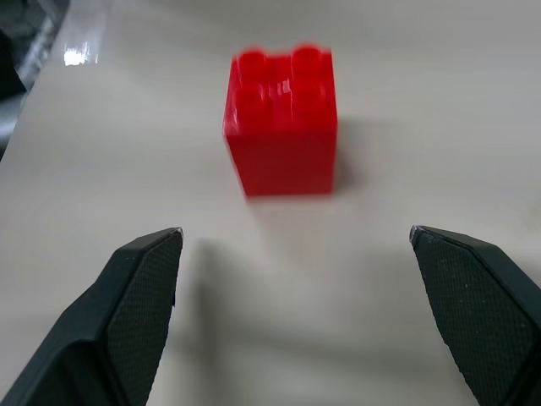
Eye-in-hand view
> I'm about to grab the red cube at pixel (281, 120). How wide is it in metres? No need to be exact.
0.03 m
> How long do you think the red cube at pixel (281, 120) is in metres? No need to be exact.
0.04 m
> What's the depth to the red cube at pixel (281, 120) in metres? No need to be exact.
0.09 m
